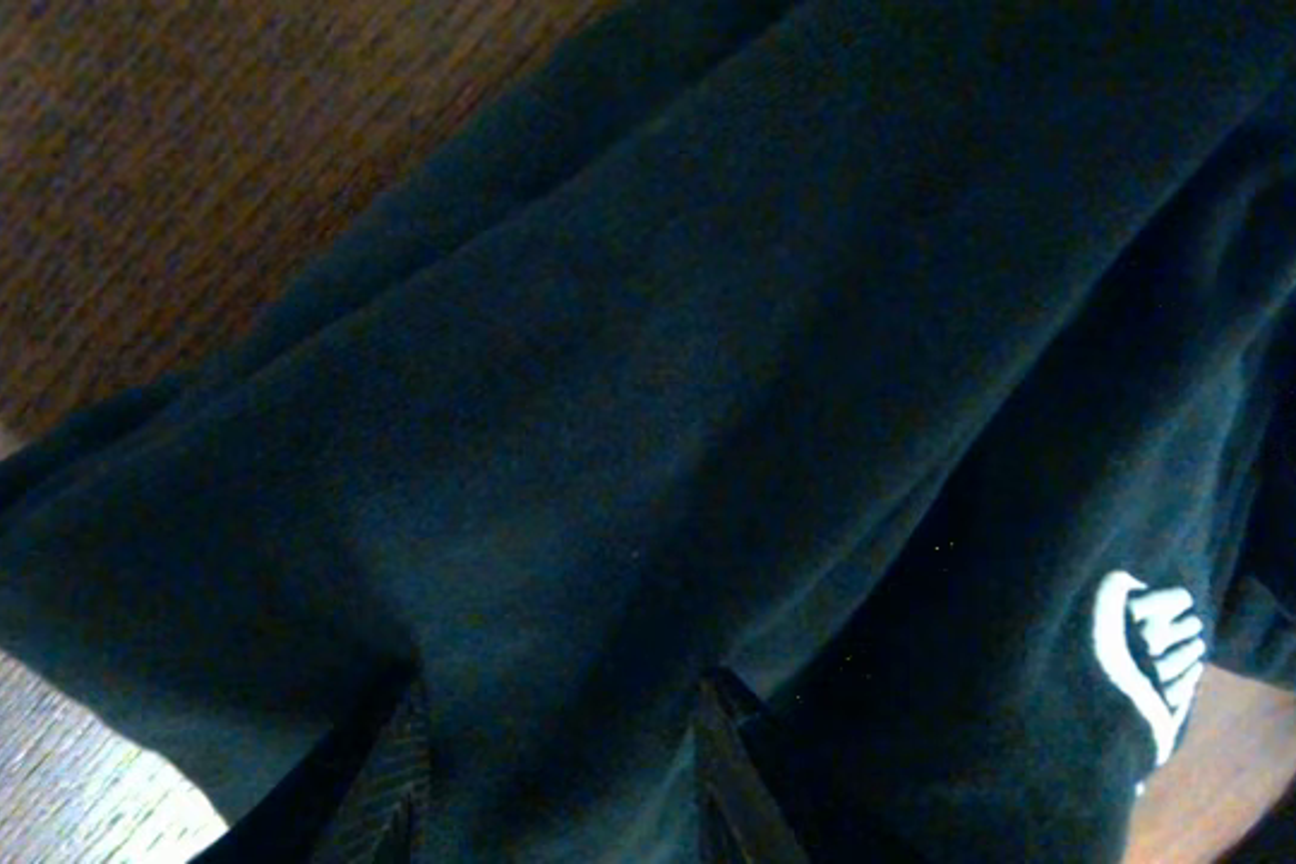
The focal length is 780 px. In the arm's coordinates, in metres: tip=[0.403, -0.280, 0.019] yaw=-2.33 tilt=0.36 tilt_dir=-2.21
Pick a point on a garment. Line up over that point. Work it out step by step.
Garment: pixel (795, 380)
Going straight down, the gripper lands at: (534, 659)
Offset right in the image ~ 0.040 m
Offset up in the image ~ 0.032 m
Image right, in the arm's axes = (cos(yaw), sin(yaw)) = (cos(-2.33), sin(-2.33)) = (-0.688, -0.725)
Image up, in the arm's axes = (-sin(yaw), cos(yaw)) = (0.725, -0.688)
Move = offset right * image right + offset up * image up = 0.040 * (-0.688, -0.725) + 0.032 * (0.725, -0.688) = (-0.004, -0.051) m
New position = tip + move = (0.403, -0.280) + (-0.004, -0.051) = (0.399, -0.331) m
Length of the move = sqrt((-0.004)**2 + (-0.051)**2) = 0.051 m
Lined up already (within 0.02 m)? 0.051 >= 0.02, so no
